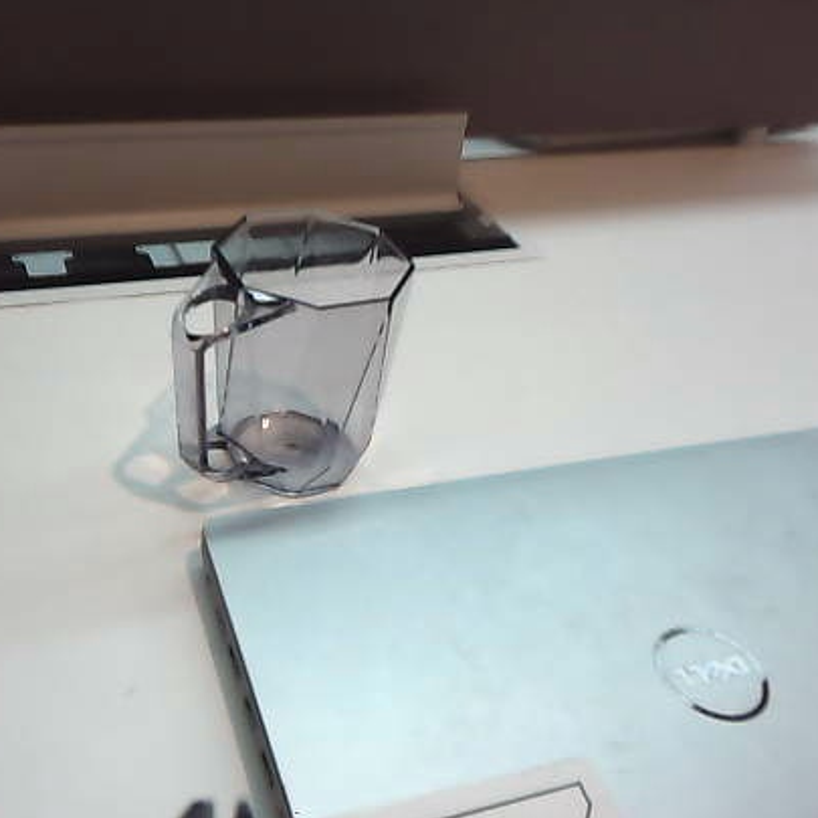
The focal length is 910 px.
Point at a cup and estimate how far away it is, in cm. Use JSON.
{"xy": [291, 354], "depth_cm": 35.5}
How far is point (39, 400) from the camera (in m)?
0.441
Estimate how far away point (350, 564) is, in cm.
35.3
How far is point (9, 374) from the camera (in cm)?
45.4
